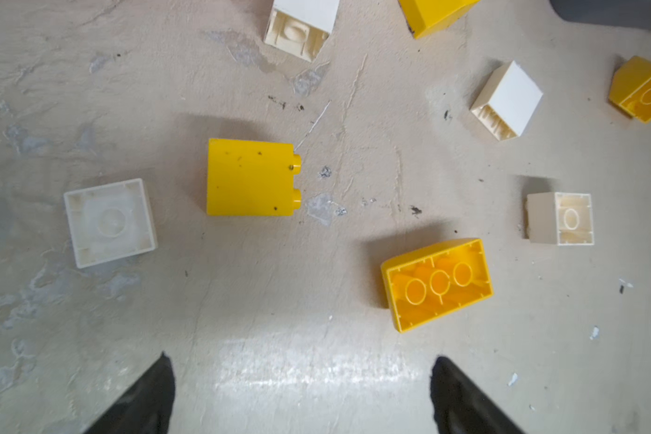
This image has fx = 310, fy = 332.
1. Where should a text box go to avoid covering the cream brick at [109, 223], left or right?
right
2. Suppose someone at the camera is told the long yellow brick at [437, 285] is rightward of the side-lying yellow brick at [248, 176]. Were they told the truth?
yes
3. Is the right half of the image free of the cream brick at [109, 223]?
yes
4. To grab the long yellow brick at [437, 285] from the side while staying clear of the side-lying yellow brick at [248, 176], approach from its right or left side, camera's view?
right
